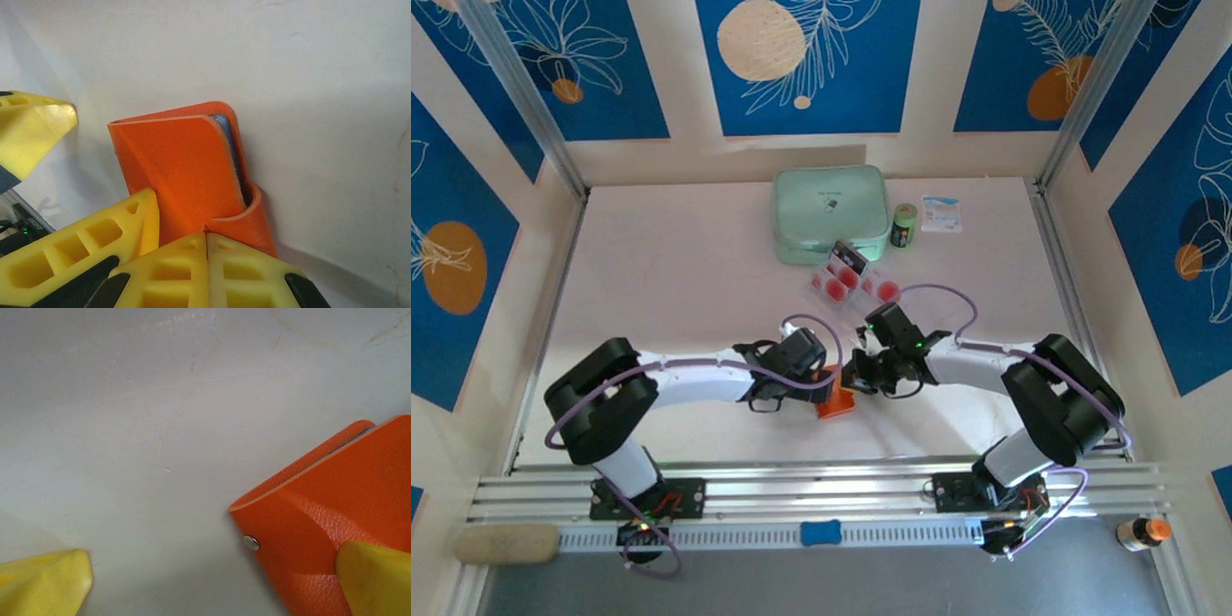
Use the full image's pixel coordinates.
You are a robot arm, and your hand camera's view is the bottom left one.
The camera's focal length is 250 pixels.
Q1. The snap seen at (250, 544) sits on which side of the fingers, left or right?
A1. right

